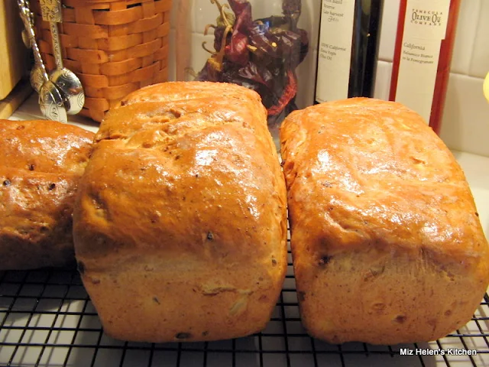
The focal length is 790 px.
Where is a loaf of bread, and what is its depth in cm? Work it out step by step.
Pixel: (182, 215)
Endpoints: (175, 339), (191, 84)
Span in pixels = sqrt((191 - 175)^2 + (339 - 84)^2) = 256 px
True span: about 16.5 cm
Distance from the camera = focal length * true span / span in pixels = 790 * 16.5 / 256 = 50.9 cm
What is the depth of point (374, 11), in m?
0.69
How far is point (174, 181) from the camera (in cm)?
50.8
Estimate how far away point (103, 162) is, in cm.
52.2
